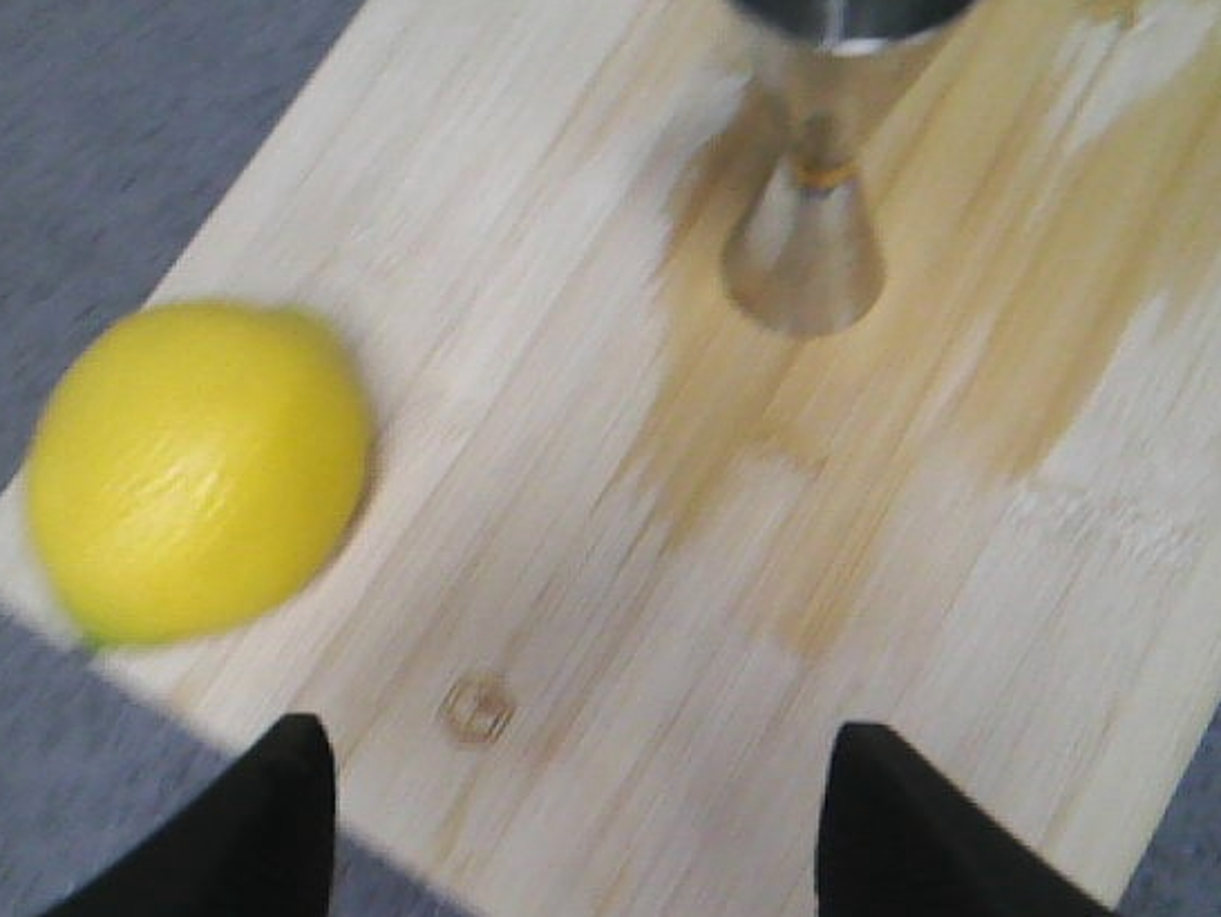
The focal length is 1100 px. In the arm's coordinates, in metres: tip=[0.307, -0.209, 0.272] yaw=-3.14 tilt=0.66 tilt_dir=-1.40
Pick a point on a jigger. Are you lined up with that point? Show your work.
Jigger: pixel (839, 57)
Spot straight below the gripper: (642, 808)
Error right in the picture ~ 0.034 m
Error up in the picture ~ 0.111 m
Picture right, in the arm's axes = (cos(yaw), sin(yaw)) = (cos(-3.14), sin(-3.14)) = (-1.000, -0.002)
Picture up, in the arm's axes = (-sin(yaw), cos(yaw)) = (0.002, -1.000)
Move = error right * picture right + error up * picture up = 0.034 * (-1.000, -0.002) + 0.111 * (0.002, -1.000) = (-0.034, -0.111) m
Goal = tip + move = (0.307, -0.209) + (-0.034, -0.111) = (0.273, -0.320) m
Distance to move = sqrt((-0.034)**2 + (-0.111)**2) = 0.116 m
Lined up (within 0.02 m)? 0.116 >= 0.02, so no
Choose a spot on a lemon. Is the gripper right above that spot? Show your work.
Lemon: pixel (197, 455)
Spot straight below the gripper: (642, 808)
Error right in the picture ~ -0.085 m
Error up in the picture ~ 0.064 m
Picture right, in the arm's axes = (cos(yaw), sin(yaw)) = (cos(-3.14), sin(-3.14)) = (-1.000, -0.002)
Picture up, in the arm's axes = (-sin(yaw), cos(yaw)) = (0.002, -1.000)
Move = error right * picture right + error up * picture up = -0.085 * (-1.000, -0.002) + 0.064 * (0.002, -1.000) = (0.085, -0.064) m
Goal = tip + move = (0.307, -0.209) + (0.085, -0.064) = (0.392, -0.273) m
Distance to move = sqrt(0.085**2 + (-0.064)**2) = 0.106 m
Lined up (within 0.02 m)? 0.106 >= 0.02, so no
